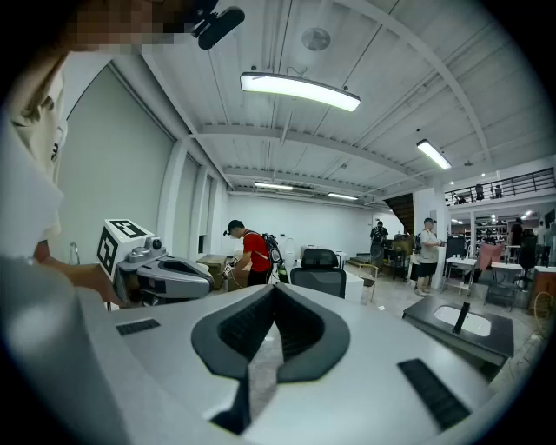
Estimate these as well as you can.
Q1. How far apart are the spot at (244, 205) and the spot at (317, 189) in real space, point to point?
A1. approx. 263.3 centimetres

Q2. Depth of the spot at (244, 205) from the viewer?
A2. approx. 460.6 centimetres

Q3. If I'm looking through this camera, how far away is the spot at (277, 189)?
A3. approx. 443.2 centimetres

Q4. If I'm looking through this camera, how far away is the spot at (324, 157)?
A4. approx. 270.3 centimetres

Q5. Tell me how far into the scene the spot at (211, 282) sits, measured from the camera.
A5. approx. 15.5 centimetres

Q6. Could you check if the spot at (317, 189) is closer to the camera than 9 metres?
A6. yes

